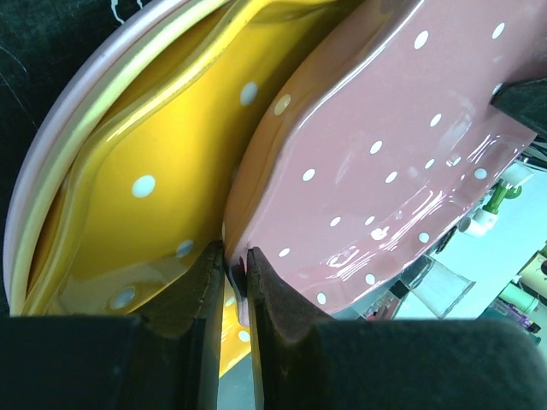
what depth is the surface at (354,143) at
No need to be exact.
15 centimeters.
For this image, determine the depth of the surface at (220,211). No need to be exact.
14 centimeters.
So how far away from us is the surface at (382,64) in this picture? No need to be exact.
13 centimeters.
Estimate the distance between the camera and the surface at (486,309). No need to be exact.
256 centimeters.
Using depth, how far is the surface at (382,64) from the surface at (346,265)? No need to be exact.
12 centimeters.
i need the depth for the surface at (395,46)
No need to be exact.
12 centimeters.
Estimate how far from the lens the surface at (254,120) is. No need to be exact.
13 centimeters.
